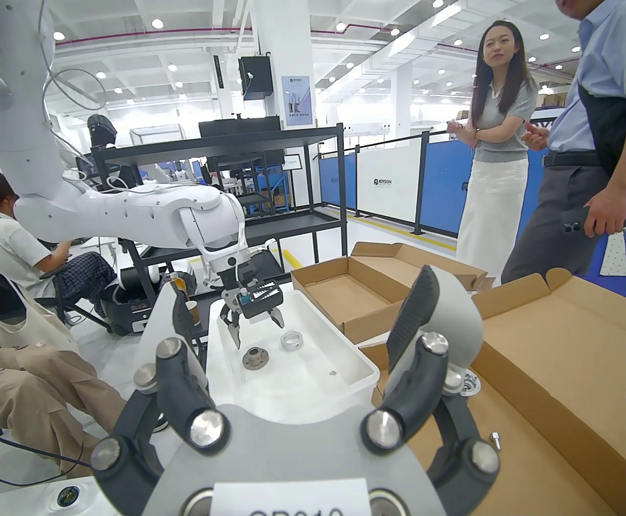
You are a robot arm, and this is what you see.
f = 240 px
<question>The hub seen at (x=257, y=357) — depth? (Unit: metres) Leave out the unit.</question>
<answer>0.478</answer>
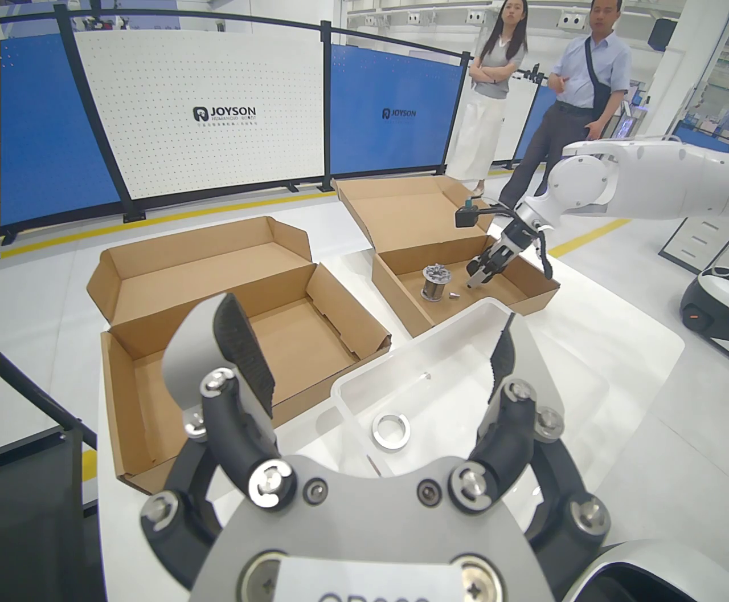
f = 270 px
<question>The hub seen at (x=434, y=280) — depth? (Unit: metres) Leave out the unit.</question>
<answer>0.509</answer>
